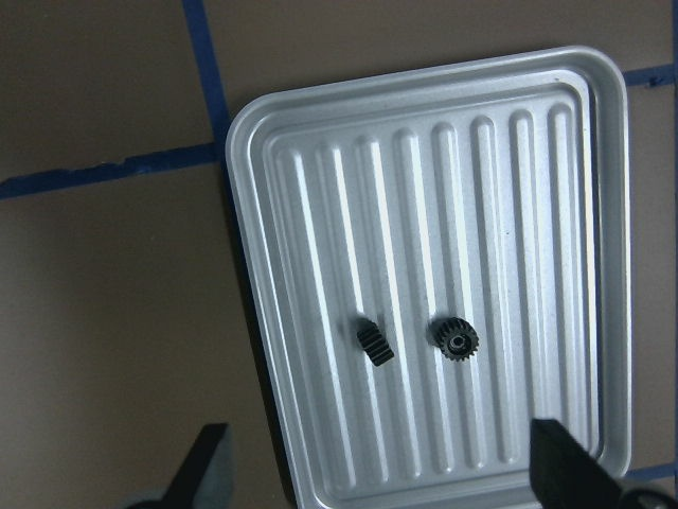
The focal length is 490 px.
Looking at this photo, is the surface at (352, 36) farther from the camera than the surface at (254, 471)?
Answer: no
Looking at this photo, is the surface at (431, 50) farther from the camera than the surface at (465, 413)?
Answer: no
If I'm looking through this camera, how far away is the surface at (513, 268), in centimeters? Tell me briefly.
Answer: Its depth is about 27.1 centimetres.
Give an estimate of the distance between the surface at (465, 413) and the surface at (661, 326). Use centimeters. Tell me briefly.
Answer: It's about 12.4 centimetres.
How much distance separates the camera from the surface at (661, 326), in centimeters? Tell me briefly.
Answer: About 28.5 centimetres from the camera.
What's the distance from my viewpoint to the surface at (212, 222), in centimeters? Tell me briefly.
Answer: Looks like 26.0 centimetres.
